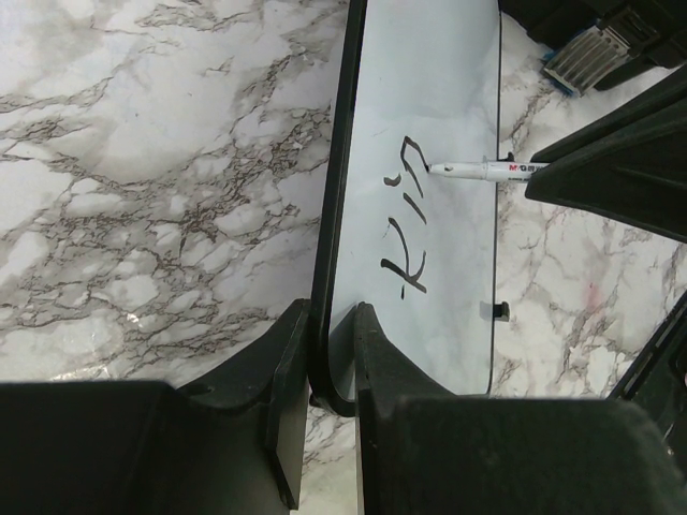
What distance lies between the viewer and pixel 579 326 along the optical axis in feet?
1.523

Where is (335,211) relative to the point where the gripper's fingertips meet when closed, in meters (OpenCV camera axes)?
(0.003, -0.035, -0.012)

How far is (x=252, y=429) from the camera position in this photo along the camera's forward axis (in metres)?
0.058

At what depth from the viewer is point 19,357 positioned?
0.261 meters

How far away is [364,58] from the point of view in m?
0.153

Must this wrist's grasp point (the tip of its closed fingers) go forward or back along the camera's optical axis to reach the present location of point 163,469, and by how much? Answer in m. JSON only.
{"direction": "back", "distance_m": 0.111}

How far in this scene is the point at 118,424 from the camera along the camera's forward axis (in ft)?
0.107

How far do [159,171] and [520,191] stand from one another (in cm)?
36.3

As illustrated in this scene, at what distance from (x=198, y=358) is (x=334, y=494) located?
150 millimetres

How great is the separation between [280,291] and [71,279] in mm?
144

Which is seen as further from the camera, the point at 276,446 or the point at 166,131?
the point at 166,131

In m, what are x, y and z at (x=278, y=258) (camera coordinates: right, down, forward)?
(-0.054, -0.004, 0.338)

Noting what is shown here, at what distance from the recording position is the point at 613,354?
479mm

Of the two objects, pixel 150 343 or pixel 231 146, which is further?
pixel 231 146

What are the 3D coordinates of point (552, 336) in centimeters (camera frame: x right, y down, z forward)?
(21.9, 7.9, 44.5)

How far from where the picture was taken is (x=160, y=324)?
0.971ft

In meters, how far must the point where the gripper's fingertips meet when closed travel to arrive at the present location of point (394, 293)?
0.038

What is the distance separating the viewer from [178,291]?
0.999ft

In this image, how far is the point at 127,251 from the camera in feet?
0.967

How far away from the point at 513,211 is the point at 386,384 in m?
0.418

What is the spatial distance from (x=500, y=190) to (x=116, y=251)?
0.367m

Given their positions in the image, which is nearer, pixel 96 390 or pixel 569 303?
pixel 96 390

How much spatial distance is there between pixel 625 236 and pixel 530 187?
41.7cm

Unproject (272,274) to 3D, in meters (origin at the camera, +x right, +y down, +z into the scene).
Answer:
(-0.059, 0.009, 0.334)

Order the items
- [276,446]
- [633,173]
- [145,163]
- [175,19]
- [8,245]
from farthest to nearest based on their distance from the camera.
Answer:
[175,19]
[145,163]
[8,245]
[633,173]
[276,446]

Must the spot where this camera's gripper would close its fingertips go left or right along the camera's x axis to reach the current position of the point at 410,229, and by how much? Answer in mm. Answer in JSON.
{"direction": "right", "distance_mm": 36}

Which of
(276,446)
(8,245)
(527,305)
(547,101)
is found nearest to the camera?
(276,446)
